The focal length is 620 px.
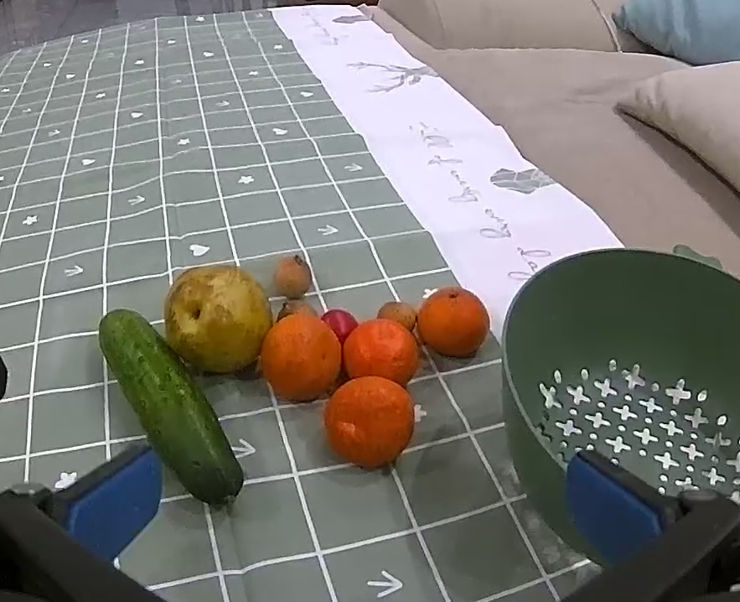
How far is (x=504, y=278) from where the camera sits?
450mm

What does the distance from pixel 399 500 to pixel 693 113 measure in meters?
0.522

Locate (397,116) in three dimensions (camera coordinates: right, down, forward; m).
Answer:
(0.030, -0.200, 0.662)

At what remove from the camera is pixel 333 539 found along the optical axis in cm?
28.8

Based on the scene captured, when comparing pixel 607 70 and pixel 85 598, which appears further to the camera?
pixel 607 70

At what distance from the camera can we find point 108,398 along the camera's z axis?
348 mm

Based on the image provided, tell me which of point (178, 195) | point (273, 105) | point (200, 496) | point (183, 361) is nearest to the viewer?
point (200, 496)

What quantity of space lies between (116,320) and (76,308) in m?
0.077

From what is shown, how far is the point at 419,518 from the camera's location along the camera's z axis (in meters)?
0.300

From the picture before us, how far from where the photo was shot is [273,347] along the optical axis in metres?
0.341

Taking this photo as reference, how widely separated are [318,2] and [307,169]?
225.3 centimetres

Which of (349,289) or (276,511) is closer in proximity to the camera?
(276,511)

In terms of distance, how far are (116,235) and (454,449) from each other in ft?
1.035

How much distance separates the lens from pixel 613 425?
34.3 centimetres

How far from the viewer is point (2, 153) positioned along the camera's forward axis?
592 mm

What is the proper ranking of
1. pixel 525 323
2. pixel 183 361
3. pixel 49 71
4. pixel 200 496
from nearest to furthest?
pixel 200 496 → pixel 525 323 → pixel 183 361 → pixel 49 71

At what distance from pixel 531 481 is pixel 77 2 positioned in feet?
11.679

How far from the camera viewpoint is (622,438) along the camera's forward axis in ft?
1.110

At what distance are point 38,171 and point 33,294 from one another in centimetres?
20.8

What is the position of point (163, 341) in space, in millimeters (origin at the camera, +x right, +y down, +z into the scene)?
(-118, 23, 347)

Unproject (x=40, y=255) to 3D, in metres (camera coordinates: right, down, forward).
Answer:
(-0.263, -0.037, 0.452)

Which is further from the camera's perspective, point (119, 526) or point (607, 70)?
point (607, 70)

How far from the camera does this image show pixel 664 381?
36.7cm
